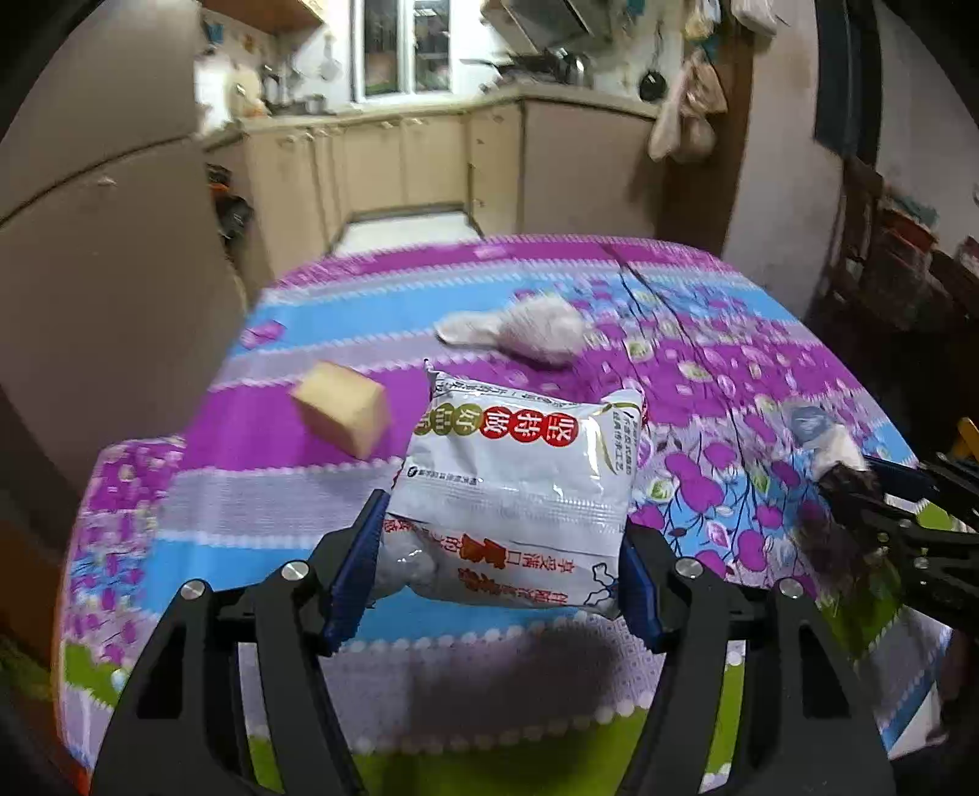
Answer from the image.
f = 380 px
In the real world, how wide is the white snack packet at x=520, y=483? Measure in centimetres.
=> 5.9 cm wide.
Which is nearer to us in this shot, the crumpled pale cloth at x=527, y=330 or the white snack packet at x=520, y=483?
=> It looks like the white snack packet is nearer.
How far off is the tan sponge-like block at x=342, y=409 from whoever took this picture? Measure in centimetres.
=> The depth is 17.4 cm.
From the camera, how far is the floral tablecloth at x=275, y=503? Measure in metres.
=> The camera is 0.163 m from the floral tablecloth at x=275, y=503.
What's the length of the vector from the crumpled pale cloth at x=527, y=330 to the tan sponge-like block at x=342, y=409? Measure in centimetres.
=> 12.0 cm or so.
